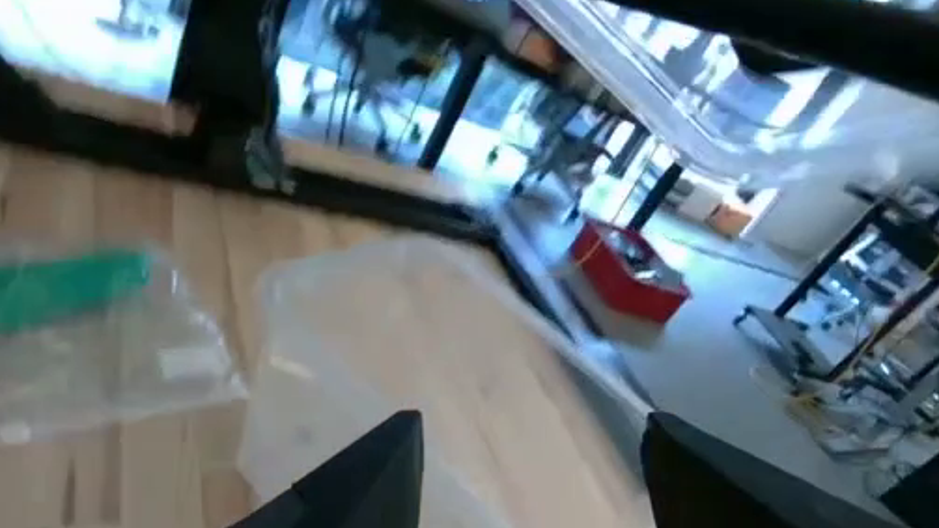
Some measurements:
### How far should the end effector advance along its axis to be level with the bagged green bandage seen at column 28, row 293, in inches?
11.5

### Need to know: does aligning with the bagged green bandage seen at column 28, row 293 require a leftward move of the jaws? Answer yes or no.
yes

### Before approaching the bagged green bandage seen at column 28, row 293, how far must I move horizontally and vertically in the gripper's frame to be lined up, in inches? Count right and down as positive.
(-12.5, 2.4)

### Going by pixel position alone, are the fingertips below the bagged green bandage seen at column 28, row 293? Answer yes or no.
yes

